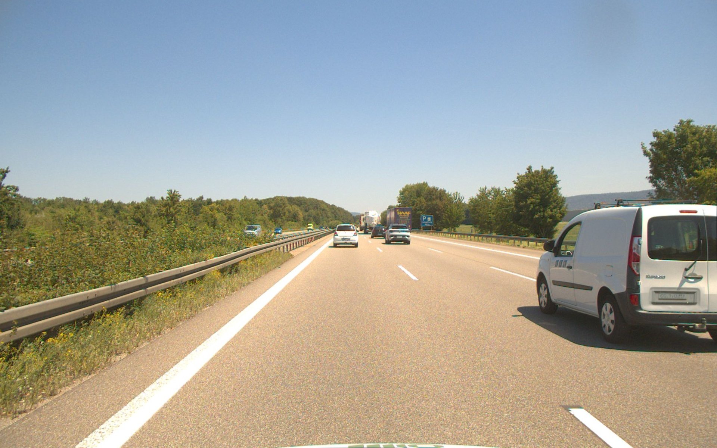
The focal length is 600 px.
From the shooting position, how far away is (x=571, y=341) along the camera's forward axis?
26.7ft

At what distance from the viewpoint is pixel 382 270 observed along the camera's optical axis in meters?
20.3

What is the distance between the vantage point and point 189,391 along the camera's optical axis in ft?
18.3

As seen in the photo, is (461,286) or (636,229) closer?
(636,229)

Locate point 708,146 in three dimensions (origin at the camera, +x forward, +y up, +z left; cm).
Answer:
(3293, 386, -1879)

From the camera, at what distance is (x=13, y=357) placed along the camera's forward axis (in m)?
5.41

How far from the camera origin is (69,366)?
6.06 meters

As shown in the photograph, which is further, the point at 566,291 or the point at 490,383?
the point at 566,291

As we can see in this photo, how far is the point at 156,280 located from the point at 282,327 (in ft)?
7.36

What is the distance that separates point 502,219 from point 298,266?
50977 millimetres

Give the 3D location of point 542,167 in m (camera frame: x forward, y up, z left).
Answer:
(61.24, 5.10, -18.11)

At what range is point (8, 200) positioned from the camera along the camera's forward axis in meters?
42.7

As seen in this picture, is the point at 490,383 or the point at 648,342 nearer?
the point at 490,383

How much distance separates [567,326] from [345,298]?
490 centimetres

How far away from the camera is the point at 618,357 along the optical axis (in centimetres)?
715

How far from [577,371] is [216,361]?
12.9ft

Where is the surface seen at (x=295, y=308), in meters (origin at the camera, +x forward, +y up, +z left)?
(11.25, -1.57, 1.27)

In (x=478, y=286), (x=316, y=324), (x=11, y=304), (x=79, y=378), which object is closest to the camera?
(x=11, y=304)

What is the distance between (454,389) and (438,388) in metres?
0.15

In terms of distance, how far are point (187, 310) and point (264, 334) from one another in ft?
7.10

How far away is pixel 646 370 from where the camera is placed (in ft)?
21.2

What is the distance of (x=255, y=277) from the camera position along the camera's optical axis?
1672cm

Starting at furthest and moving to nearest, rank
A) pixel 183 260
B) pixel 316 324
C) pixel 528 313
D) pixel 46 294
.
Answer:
pixel 183 260 > pixel 528 313 > pixel 316 324 > pixel 46 294
